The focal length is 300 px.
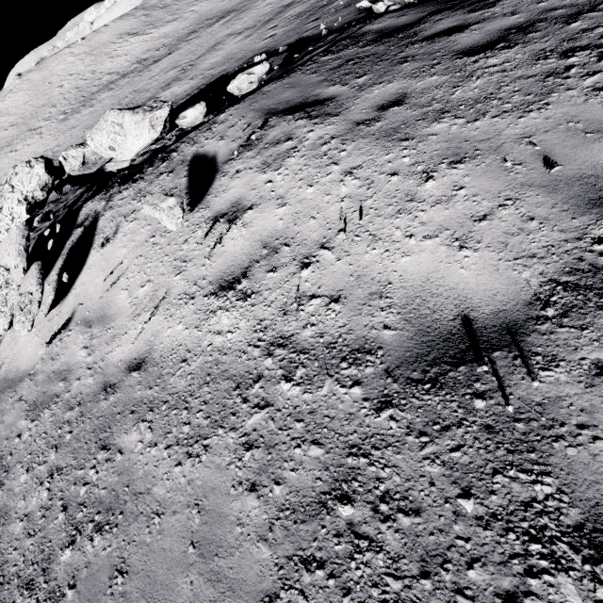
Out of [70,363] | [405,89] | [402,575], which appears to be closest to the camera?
[402,575]

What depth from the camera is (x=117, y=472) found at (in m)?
2.53

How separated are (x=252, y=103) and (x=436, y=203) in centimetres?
395

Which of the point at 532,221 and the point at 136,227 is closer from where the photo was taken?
the point at 532,221

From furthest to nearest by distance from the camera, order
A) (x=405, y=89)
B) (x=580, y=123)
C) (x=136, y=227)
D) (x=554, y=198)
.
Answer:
(x=136, y=227)
(x=405, y=89)
(x=580, y=123)
(x=554, y=198)

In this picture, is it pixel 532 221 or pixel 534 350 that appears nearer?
pixel 534 350

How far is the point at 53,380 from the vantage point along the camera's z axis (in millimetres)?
3850

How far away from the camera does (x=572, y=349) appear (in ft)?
5.48

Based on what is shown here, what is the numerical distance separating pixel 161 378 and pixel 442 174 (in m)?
3.22

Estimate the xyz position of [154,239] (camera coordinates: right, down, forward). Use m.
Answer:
(-2.11, -0.88, 4.31)

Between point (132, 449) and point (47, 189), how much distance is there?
4.98 metres

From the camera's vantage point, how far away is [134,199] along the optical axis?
17.1 ft

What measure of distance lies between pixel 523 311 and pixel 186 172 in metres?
4.82

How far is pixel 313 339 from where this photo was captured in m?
2.46

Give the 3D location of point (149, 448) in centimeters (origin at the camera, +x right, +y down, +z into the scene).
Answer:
(-128, 123, 254)

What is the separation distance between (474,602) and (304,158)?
3819 mm

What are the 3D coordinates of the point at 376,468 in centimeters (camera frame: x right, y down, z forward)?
(43, 96, 174)

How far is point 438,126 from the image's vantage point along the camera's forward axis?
3.00 m

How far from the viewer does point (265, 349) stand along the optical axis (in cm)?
262

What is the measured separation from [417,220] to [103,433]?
348cm

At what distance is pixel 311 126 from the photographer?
12.6ft

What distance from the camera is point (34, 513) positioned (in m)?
2.66

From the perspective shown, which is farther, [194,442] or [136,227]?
[136,227]
